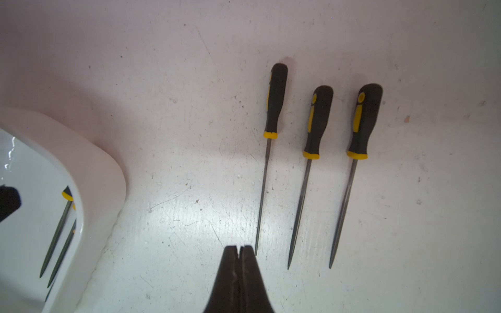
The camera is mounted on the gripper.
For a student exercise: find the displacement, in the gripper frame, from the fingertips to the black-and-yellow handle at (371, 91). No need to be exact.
Right: 11 cm, up: 7 cm, forward: 9 cm
